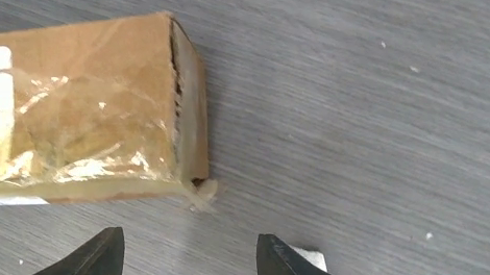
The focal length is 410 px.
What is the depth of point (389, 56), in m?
0.223
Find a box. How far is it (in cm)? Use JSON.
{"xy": [83, 111], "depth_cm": 18.4}
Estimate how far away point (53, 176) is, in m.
0.186
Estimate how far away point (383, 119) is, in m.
0.224
